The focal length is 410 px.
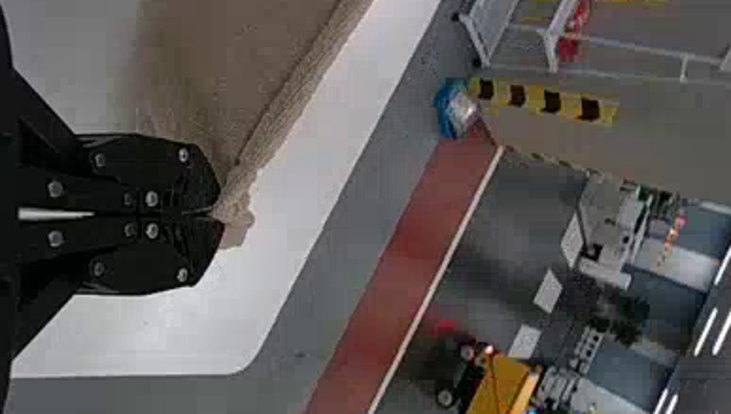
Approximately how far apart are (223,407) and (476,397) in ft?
9.153

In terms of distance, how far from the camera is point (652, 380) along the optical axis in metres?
11.732

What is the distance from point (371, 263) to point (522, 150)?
1.401 metres

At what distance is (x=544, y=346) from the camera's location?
27.870ft

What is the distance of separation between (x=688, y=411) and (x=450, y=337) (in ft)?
24.095

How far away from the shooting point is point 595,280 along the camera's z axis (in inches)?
417.40

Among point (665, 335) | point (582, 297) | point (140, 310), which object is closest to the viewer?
point (140, 310)

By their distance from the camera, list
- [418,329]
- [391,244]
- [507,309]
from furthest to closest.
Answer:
[507,309], [418,329], [391,244]

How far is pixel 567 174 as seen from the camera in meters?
5.069

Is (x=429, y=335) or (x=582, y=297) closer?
(x=429, y=335)

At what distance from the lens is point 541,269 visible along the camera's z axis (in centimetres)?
574.8

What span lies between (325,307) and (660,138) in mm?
1812

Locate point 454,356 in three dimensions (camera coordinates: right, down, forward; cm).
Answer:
(89.6, 151.0, 412.9)

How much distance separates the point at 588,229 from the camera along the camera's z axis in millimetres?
7301

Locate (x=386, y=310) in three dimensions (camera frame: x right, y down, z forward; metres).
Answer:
(0.134, 0.677, 2.665)

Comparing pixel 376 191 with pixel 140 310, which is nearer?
pixel 140 310

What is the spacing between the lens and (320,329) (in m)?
2.153

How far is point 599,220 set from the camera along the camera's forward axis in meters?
7.001

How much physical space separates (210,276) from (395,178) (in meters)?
1.769

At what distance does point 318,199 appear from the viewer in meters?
0.588

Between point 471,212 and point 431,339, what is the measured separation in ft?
3.833

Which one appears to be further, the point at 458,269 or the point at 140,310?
the point at 458,269

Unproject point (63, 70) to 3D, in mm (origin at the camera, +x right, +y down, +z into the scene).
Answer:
(-237, -107, 317)
